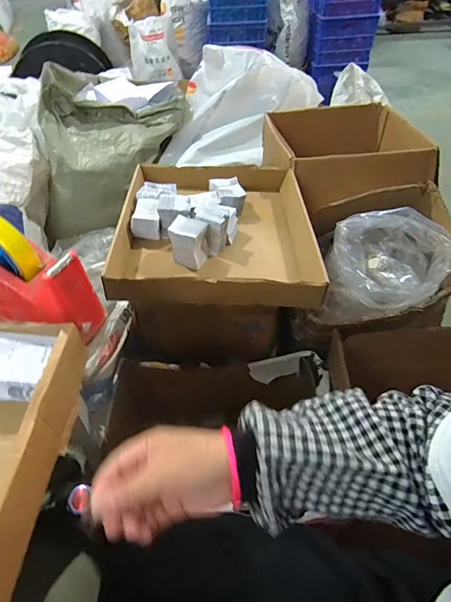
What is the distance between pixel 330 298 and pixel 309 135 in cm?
54.4

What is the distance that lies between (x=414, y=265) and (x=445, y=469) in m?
0.629

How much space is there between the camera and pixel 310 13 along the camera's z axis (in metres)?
2.160

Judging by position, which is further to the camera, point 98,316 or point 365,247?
point 365,247

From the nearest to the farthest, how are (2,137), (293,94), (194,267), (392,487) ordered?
(392,487)
(194,267)
(2,137)
(293,94)

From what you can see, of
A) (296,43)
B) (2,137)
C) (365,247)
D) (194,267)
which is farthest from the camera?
(296,43)

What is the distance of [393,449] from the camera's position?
12.97 inches

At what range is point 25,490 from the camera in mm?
312

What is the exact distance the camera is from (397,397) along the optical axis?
0.373m

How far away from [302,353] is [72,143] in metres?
0.910

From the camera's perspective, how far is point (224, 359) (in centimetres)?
92.9

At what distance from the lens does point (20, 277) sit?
396 mm

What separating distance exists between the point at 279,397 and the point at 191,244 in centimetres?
49.6

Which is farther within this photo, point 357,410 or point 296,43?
point 296,43

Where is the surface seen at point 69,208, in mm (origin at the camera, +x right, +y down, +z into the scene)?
(-493, -295, 1168)

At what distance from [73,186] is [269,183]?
62.2 centimetres

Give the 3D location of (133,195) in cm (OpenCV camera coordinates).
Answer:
(-19.5, -22.3, 78.5)

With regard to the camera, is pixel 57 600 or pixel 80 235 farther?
pixel 80 235

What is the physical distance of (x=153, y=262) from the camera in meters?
0.732

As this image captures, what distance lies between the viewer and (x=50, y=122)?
1102 mm

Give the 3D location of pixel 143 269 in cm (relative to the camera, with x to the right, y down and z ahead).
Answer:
(-15.4, -6.1, 71.3)

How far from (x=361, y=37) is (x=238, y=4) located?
0.751 meters

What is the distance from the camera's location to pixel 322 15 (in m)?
2.144
